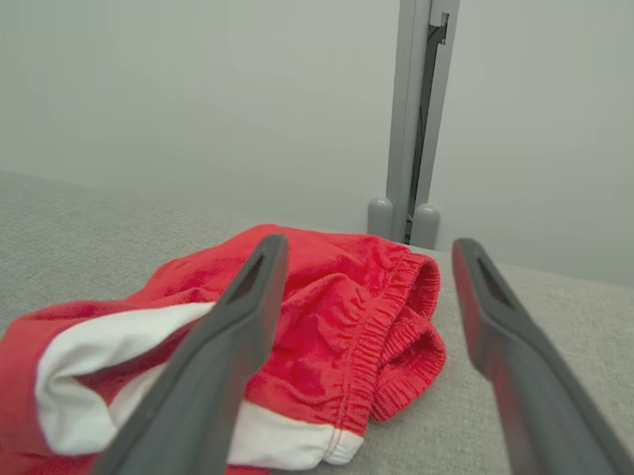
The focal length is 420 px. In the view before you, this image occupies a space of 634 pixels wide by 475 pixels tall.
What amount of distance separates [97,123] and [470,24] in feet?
1.98

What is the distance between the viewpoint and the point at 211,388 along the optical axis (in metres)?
0.07

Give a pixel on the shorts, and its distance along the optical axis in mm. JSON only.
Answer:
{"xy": [352, 326], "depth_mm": 206}

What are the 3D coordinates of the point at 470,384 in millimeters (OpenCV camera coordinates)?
(83, 80, 218)

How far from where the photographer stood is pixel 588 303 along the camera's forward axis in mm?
273

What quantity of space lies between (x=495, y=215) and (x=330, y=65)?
0.30 metres

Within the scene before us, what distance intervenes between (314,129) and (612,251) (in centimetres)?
44.2

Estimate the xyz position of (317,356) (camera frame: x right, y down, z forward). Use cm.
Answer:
(0.0, 5.7, 20.4)

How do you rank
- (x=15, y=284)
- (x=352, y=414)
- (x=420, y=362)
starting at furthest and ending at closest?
(x=15, y=284) > (x=420, y=362) > (x=352, y=414)

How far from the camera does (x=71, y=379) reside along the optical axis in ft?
0.44

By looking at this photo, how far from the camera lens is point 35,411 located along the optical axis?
12.8 centimetres

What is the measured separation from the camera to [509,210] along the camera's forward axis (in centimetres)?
54.2

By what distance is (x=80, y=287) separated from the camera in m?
0.29

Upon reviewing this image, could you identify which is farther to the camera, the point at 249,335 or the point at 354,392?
the point at 354,392

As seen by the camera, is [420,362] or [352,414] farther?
[420,362]

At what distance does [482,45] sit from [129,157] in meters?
0.59

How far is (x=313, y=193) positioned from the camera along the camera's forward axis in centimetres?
64.5

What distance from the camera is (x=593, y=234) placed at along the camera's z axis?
0.51 meters
